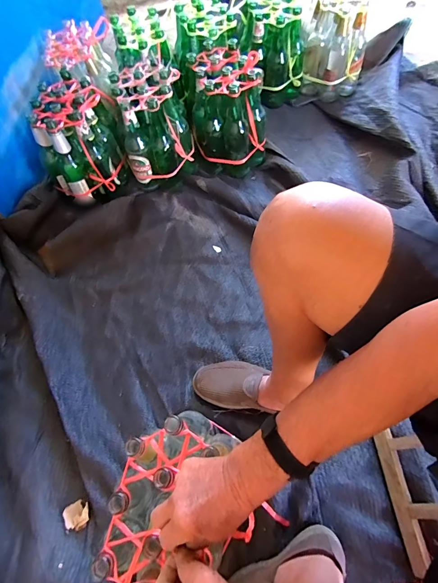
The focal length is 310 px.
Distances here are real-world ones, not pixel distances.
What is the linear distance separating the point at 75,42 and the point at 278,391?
111.3 cm

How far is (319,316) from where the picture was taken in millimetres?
372

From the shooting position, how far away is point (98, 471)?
65.2 centimetres

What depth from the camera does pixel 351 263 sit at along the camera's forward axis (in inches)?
11.81

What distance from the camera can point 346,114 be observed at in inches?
42.13

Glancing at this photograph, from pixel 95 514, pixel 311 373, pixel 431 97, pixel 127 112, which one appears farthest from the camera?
pixel 431 97

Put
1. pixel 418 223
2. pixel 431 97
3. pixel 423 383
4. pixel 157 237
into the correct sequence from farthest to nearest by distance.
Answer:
1. pixel 431 97
2. pixel 157 237
3. pixel 418 223
4. pixel 423 383

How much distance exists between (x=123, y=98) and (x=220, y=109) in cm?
25.9

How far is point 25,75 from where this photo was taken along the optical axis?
2.914 feet

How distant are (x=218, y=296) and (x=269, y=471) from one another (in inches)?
20.50

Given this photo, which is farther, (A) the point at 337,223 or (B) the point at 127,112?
(B) the point at 127,112

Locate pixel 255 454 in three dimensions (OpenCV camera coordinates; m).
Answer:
(0.041, 0.186, 0.356)

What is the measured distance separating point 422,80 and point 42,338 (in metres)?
1.525

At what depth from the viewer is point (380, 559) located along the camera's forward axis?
23.11 inches

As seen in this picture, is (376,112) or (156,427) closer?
(156,427)

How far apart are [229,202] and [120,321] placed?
0.456 meters

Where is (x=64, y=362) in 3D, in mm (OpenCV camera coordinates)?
(-373, 171, 754)

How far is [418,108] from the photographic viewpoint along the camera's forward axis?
1.100 metres

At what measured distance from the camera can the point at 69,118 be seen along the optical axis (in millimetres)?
806

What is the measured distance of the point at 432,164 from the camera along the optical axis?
95.4 centimetres

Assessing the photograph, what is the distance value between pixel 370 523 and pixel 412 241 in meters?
0.590

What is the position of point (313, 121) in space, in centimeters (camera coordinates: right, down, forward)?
(32.8, -59.2, 108.7)

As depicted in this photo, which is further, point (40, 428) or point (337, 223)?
point (40, 428)
